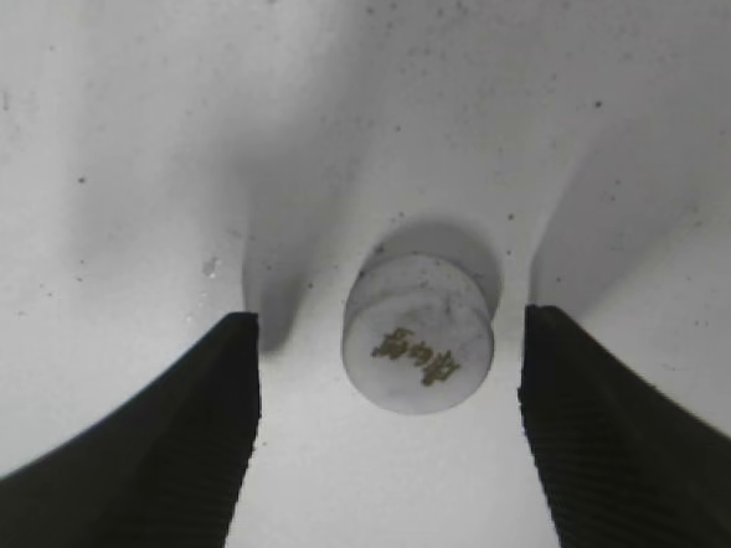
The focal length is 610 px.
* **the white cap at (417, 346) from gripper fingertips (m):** 0.013
